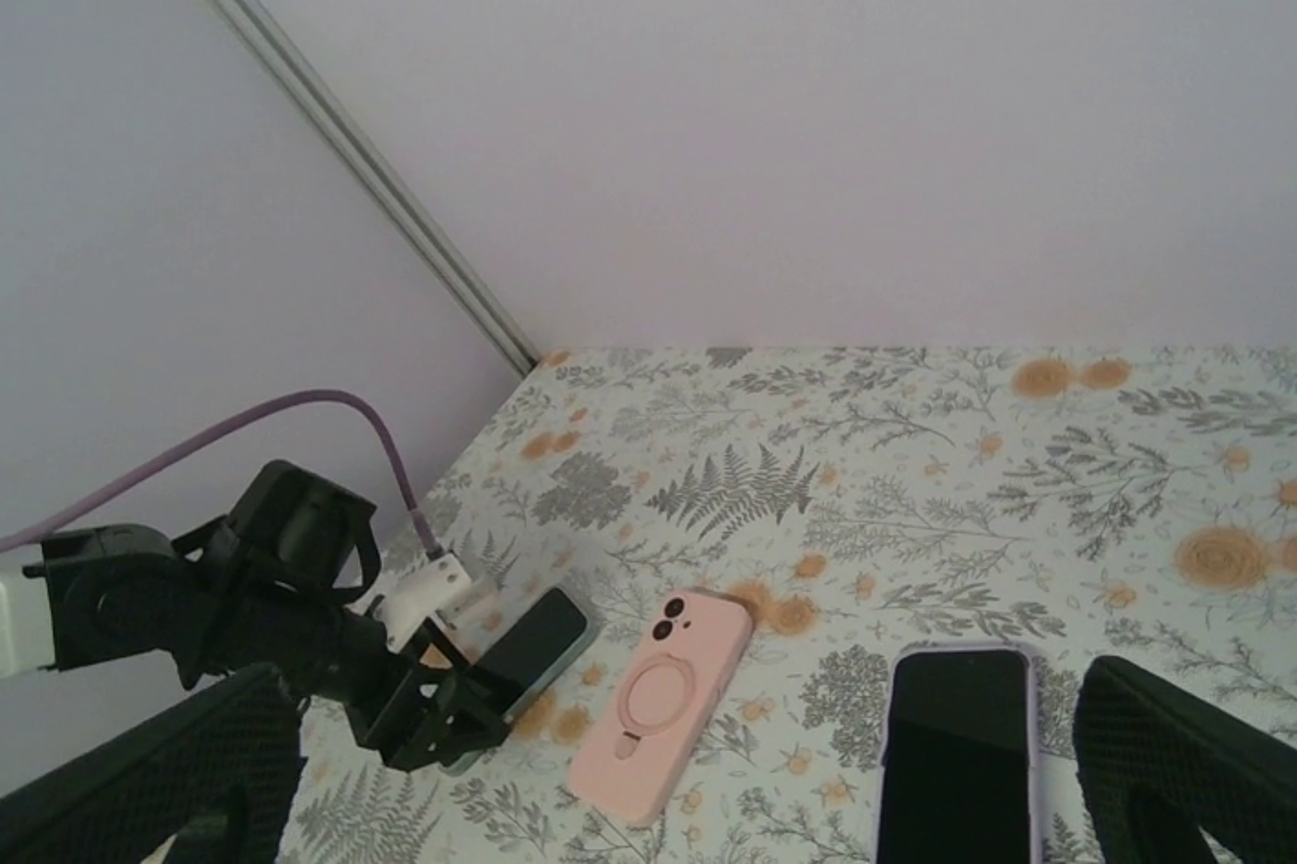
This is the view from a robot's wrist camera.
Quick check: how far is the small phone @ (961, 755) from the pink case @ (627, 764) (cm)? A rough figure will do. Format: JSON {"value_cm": 20}
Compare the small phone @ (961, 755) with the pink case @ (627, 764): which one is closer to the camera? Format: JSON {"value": "small phone"}
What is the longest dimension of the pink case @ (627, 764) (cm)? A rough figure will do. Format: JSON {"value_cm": 15}
